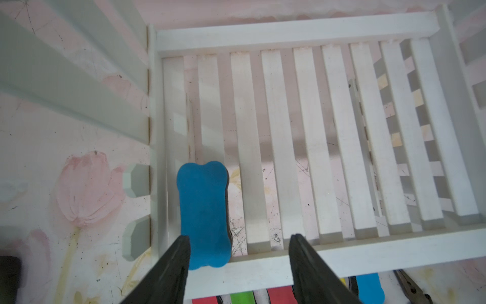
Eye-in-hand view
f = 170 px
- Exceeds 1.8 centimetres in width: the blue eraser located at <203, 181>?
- yes
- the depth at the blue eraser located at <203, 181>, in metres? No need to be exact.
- approximately 0.13 metres
